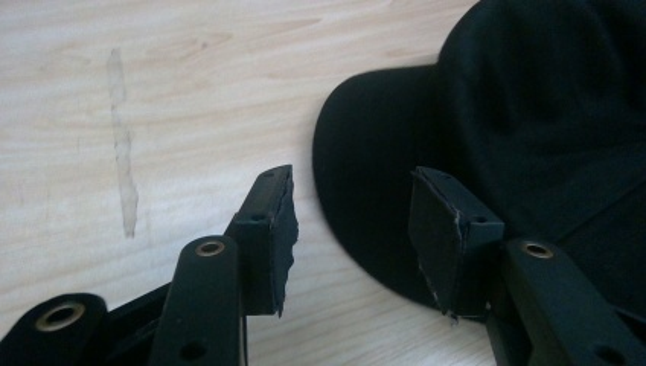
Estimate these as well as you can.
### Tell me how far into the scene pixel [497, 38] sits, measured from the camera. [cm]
19.0 cm

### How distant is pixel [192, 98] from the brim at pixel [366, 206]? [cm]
13.5 cm

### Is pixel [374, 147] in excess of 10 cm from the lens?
Yes

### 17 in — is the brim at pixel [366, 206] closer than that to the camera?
Yes

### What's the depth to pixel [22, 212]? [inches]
6.9 in

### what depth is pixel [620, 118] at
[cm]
20.0 cm

